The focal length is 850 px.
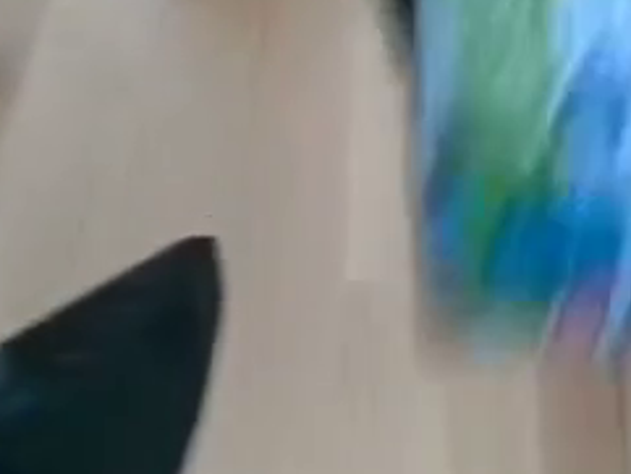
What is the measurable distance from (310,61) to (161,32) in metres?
0.071

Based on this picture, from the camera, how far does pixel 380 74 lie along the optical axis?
410 millimetres

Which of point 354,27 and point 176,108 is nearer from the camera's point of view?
point 176,108

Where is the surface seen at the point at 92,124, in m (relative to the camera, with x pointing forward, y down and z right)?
(0.340, -0.045, -0.087)

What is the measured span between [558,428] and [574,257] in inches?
10.70

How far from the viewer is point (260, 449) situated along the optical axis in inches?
12.52

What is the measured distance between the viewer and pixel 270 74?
0.384 metres

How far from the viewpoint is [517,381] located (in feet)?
1.223

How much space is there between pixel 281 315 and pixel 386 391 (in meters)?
0.052

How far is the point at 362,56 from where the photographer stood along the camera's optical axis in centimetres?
41.0

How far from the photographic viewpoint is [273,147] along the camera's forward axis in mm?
370

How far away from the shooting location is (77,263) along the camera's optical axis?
31.7cm

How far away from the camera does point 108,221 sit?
32.8 cm

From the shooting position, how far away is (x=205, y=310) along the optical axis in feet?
0.337

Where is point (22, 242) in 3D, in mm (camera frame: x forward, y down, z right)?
(312, 1, -103)

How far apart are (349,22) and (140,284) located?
0.346 metres

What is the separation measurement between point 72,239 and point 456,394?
6.52 inches

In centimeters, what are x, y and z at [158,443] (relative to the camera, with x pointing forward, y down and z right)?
(9.1, 2.1, -1.6)
